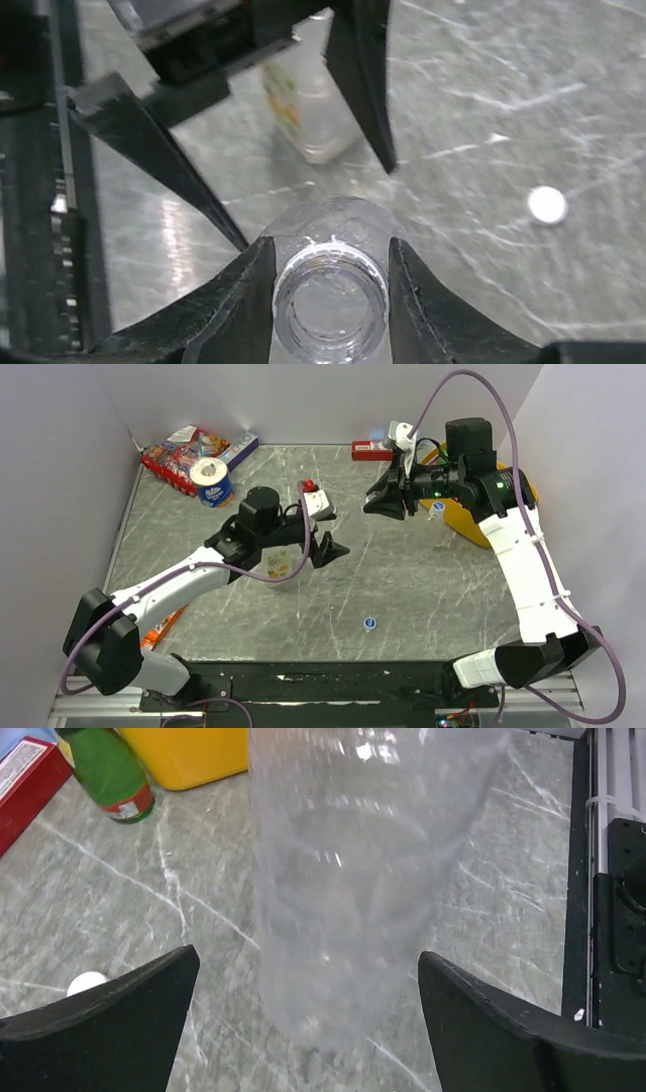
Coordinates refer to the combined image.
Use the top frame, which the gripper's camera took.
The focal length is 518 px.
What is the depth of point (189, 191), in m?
0.235
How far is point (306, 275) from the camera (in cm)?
15.3
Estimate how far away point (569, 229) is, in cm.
52.5
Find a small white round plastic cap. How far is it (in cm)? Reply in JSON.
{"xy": [549, 205], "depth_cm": 52.2}
